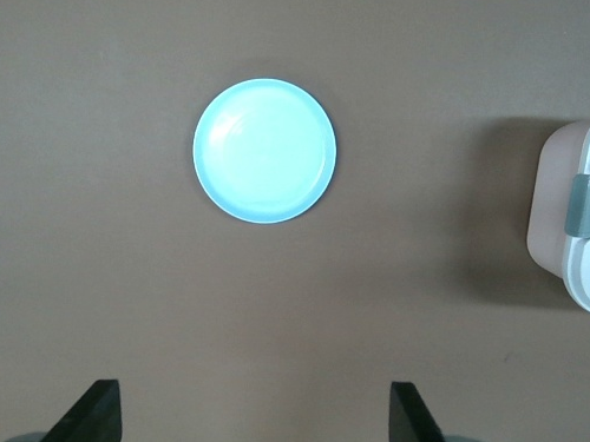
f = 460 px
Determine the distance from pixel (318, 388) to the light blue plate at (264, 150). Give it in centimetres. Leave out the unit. 35.0
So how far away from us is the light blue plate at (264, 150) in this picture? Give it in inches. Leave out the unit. 23.9
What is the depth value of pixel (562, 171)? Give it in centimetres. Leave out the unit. 53.6
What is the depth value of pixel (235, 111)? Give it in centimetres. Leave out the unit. 59.8
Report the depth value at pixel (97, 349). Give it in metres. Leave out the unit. 0.647
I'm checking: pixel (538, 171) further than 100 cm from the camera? no
